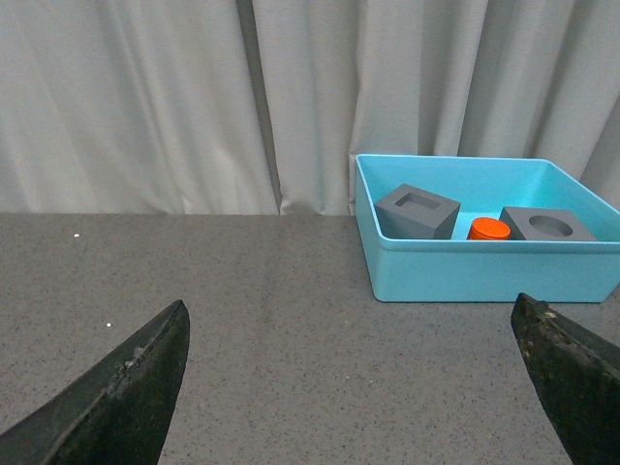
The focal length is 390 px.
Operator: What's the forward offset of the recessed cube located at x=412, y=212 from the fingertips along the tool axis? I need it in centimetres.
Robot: 37.3 centimetres
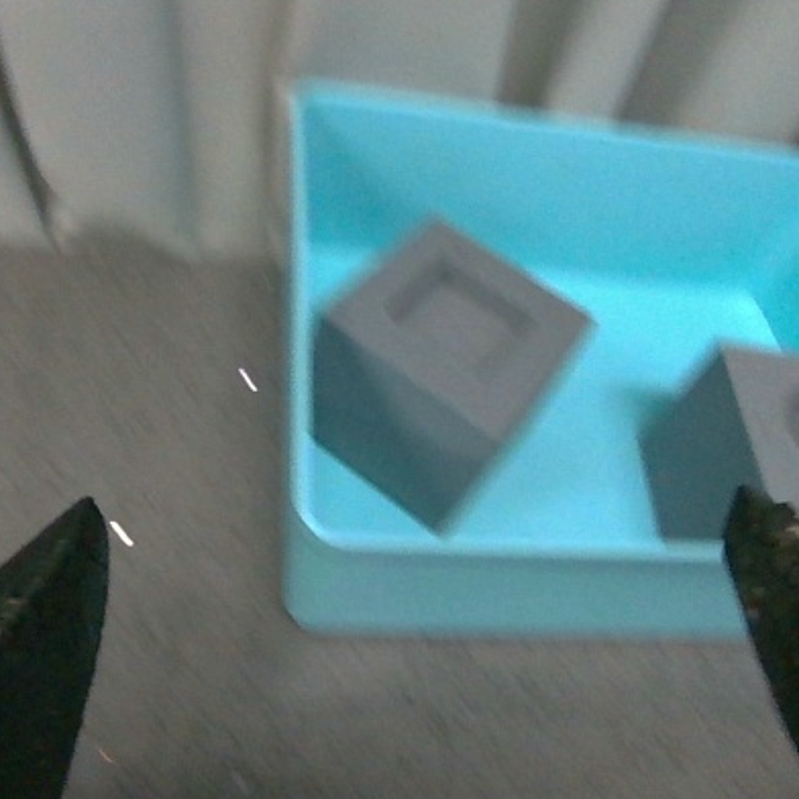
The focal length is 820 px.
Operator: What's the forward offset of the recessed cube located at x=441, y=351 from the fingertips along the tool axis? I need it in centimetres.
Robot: 21.0 centimetres
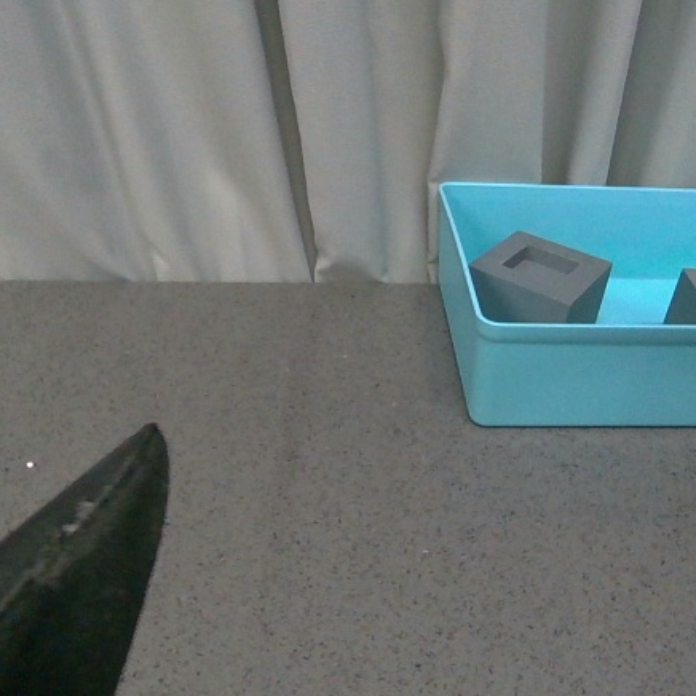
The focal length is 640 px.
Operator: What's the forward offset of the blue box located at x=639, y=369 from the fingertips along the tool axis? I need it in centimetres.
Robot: 28.8 centimetres
